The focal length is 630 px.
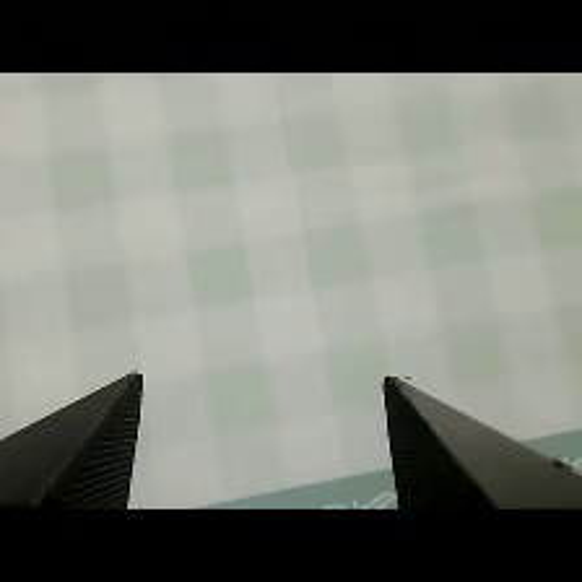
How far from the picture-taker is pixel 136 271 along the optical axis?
387 mm

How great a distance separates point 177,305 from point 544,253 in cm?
23.9

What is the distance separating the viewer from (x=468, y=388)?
15.48 inches

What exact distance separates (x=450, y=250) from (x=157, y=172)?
0.639 ft

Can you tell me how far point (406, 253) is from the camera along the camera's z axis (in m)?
0.401

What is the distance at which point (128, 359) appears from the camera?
0.380 m

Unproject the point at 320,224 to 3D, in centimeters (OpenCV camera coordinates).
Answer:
(3.2, -4.9, 39.9)

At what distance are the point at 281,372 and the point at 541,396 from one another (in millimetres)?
166

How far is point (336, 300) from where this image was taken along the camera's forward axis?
39.4 cm

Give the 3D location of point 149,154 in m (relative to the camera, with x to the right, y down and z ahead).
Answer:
(-0.077, -0.093, 0.397)

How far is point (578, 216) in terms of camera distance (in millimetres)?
412

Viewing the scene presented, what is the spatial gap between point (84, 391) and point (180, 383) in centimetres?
5.8

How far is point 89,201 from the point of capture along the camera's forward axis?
0.391 m

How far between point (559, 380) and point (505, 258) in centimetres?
8.5

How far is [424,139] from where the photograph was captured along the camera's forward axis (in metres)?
0.412

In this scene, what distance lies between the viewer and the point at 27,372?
14.74 inches

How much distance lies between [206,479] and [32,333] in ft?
0.450

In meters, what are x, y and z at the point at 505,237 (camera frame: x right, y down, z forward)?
(0.153, -0.041, 0.407)
